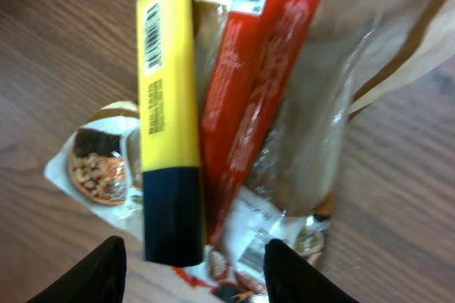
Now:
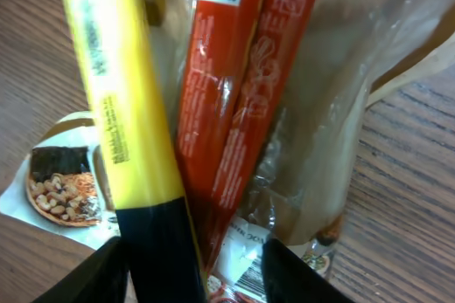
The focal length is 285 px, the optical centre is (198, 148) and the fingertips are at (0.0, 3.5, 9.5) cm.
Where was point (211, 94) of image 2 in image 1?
[234, 79]
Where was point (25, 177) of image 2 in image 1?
[70, 150]
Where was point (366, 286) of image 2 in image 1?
[347, 262]
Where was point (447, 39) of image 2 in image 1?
[414, 53]
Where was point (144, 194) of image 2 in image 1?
[171, 157]
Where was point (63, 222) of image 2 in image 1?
[92, 196]
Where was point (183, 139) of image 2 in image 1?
[207, 117]
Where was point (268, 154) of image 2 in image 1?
[273, 136]
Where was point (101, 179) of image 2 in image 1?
[131, 158]
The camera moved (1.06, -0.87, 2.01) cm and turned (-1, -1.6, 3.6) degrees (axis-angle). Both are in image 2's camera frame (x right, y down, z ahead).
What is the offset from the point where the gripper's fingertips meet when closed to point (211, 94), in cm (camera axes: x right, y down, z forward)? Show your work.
Same point in image 1: (234, 79)
Lens distortion: small
Without the rotation = (234, 79) rotated by (1, 1.6, -3.6) degrees = (238, 71)
Disparity in x = 238 - 211 = 27 px
Pixels from centre = 238 - 198 = 40 px
Depth = (focal length * move right - pixels from centre * move ahead) / disparity = (285 * 1.06 - 40 * 2.01) / 27 = (302.1 - 80.4) / 27 = 221.7 / 27 = 8.2 cm
Right of the camera = (x - centre x) * depth / focal length = (211 - 198) * 8.2 / 285 = 0.4 cm
Down from the camera = (y - centre y) * depth / focal length = (94 - 148) * 8.2 / 285 = -1.6 cm
Offset = (right, down, depth) - fingertips = (0.4, -1.6, 8.2) - (0.0, 3.5, 9.5) = (0.4, -5.1, -1.3) cm
Between the fingers? no
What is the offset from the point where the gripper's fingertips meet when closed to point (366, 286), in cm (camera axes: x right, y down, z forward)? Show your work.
Same point in image 1: (347, 262)
Lens distortion: small
Without the rotation = (347, 262) rotated by (1, 1.6, -3.6) degrees = (363, 248)
Disparity in y = 248 - 286 = -38 px
Pixels from centre = 248 - 148 = 100 px
Depth = (focal length * move down - pixels from centre * move ahead) / disparity = (285 * (-0.87) - 100 * 2.01) / (-38) = (-247.95 - 201) / (-38) = -448.95 / (-38) = 11.8 cm
Right of the camera: about 7.1 cm
Down from the camera: about 5.8 cm
Offset = (right, down, depth) - fingertips = (7.1, 5.8, 11.8) - (0.0, 3.5, 9.5) = (7.1, 2.3, 2.3) cm
Between the fingers? no
